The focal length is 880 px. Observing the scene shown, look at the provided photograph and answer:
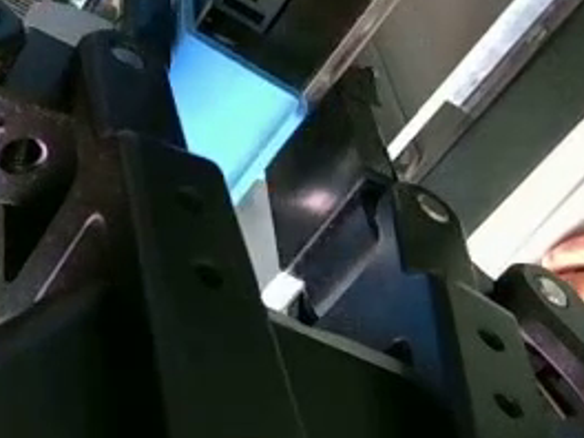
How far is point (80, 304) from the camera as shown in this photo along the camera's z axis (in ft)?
0.260

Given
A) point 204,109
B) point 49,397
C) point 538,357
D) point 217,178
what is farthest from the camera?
point 204,109

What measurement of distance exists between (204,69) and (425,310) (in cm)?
5.8

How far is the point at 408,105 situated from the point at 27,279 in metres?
0.119

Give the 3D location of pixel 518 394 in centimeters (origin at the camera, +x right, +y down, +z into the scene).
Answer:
(2.2, 1.7, 9.2)

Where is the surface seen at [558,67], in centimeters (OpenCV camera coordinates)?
(5.3, -3.1, 18.2)

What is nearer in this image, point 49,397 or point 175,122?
point 49,397

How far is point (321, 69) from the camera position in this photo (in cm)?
14.7

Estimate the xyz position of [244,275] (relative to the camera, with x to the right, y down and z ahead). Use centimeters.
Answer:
(-0.5, 0.5, 8.4)

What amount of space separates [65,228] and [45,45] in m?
0.028

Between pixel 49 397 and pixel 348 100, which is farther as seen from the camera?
pixel 348 100

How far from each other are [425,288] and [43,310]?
45mm

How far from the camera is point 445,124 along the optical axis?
194mm

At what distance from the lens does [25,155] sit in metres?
0.107

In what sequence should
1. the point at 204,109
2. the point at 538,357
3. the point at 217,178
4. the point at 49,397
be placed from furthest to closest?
the point at 204,109, the point at 538,357, the point at 217,178, the point at 49,397

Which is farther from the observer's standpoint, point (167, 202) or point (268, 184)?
point (268, 184)

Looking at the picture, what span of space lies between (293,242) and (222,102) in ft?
0.082

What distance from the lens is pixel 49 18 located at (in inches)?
4.56

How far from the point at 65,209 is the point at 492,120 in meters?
0.114

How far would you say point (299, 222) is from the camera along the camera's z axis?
0.139 meters

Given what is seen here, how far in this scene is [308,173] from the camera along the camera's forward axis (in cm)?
14.1

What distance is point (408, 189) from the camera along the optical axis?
0.422 feet

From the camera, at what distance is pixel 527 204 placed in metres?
0.423
